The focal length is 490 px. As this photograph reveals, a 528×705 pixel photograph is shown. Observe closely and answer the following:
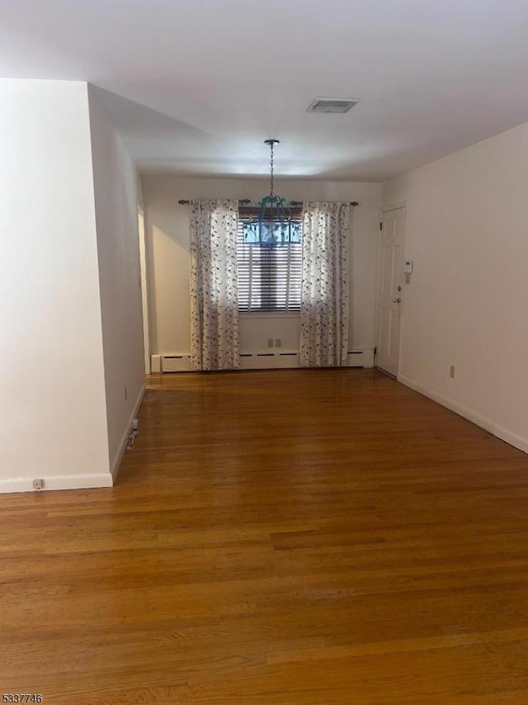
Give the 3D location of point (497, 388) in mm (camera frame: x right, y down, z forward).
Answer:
(1921, 295, 4016)

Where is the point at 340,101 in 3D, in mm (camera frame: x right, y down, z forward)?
(475, -1564, 3043)

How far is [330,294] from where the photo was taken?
21.0 feet

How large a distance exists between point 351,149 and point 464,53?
2.11 meters

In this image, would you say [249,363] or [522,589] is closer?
[522,589]

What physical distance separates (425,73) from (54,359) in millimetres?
2666

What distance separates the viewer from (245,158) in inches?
187

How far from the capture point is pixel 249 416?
4586 mm

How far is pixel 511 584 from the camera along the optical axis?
2.20 m

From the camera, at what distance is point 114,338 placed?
3.50m

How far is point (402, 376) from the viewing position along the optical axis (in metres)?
5.80

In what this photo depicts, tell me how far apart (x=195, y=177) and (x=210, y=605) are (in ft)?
16.6

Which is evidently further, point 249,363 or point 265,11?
point 249,363

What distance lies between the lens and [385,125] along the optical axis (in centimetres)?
360

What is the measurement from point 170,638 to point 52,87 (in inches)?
113

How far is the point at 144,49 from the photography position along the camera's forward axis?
232 centimetres

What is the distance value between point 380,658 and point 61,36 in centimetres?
290

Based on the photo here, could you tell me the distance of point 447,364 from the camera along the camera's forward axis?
4.78 meters

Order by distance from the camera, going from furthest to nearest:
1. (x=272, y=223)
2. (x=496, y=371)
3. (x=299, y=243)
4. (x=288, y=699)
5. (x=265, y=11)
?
1. (x=299, y=243)
2. (x=272, y=223)
3. (x=496, y=371)
4. (x=265, y=11)
5. (x=288, y=699)

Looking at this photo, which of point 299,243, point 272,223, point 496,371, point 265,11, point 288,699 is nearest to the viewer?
point 288,699

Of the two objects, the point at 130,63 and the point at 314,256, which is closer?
the point at 130,63

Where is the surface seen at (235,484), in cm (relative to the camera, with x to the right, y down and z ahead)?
(-19, 87, 320)

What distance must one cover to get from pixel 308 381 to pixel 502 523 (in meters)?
3.36
